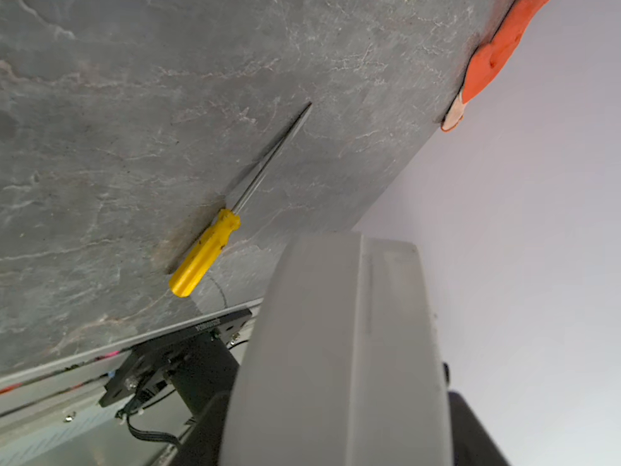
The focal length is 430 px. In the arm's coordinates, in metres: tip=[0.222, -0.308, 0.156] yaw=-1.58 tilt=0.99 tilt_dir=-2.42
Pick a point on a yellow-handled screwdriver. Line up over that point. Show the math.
Yellow-handled screwdriver: pixel (202, 256)
Where the gripper would land: (19, 50)
Gap right in the image ≈ -0.004 m
Gap up in the image ≈ -0.190 m
Image right, in the arm's axes = (cos(yaw), sin(yaw)) = (cos(-1.58), sin(-1.58)) = (-0.009, -1.000)
Image up, in the arm's axes = (-sin(yaw), cos(yaw)) = (1.000, -0.009)
Move = gap right × image right + gap up × image up = -0.004 × (-0.009, -1.000) + (-0.190) × (1.000, -0.009) = (-0.190, 0.006) m
Target = tip + move = (0.222, -0.308) + (-0.190, 0.006) = (0.032, -0.302) m
Length of the move = √((-0.190)² + 0.006²) = 0.190 m
Already lined up (within 0.02 m)? 0.190 ≥ 0.02, so no
